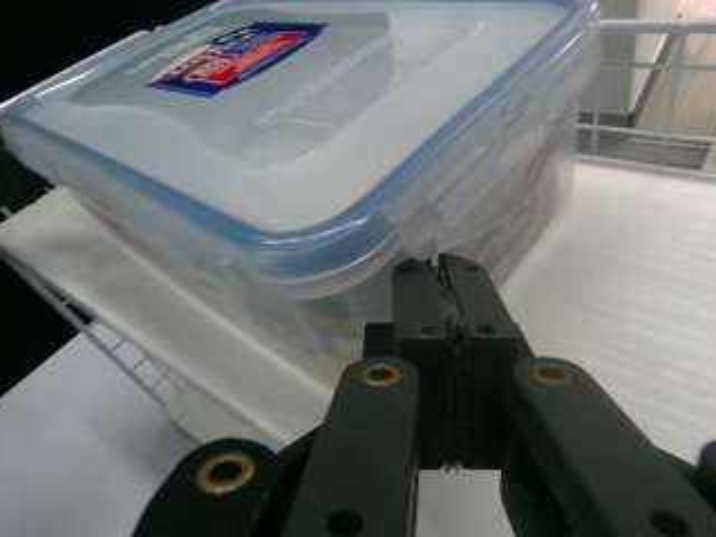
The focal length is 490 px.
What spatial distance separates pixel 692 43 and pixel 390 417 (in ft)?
7.57

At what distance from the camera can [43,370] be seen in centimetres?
51.2

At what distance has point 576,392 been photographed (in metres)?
0.06

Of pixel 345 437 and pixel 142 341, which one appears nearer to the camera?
pixel 345 437

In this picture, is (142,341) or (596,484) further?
(142,341)

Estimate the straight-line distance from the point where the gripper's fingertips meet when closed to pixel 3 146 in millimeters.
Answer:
187

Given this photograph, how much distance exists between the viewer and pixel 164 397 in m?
0.43

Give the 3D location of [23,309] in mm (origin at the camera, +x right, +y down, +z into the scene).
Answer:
(-659, 82, 1006)

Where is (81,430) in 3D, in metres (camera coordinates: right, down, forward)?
(-0.239, 0.141, 0.439)

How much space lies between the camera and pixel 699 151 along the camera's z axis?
1381 millimetres

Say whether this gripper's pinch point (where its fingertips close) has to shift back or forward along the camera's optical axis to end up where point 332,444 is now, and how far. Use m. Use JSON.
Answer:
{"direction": "back", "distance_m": 0.054}

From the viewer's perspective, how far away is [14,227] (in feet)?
0.93

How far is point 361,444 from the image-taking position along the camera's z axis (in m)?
0.06

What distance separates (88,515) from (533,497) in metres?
0.41

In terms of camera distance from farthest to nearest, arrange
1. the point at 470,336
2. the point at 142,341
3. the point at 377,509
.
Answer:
the point at 142,341 → the point at 470,336 → the point at 377,509

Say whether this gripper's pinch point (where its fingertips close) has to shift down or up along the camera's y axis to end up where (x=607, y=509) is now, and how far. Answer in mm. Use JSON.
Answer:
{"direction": "down", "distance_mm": 17}

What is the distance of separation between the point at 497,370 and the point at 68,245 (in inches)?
9.57

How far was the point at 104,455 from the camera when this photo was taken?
1.348 feet

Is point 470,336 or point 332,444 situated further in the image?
point 470,336

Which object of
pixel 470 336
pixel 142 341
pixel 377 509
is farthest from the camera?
pixel 142 341

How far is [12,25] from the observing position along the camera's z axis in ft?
3.06

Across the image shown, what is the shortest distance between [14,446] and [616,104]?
165.3 centimetres

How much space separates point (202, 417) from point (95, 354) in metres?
0.18

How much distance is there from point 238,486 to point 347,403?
0.02 metres

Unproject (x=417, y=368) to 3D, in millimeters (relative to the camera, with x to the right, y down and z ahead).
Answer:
(10, 16, 80)

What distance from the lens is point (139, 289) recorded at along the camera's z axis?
21.2cm

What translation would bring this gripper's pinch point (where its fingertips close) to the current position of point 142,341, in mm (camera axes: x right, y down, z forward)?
(-98, 21, 77)
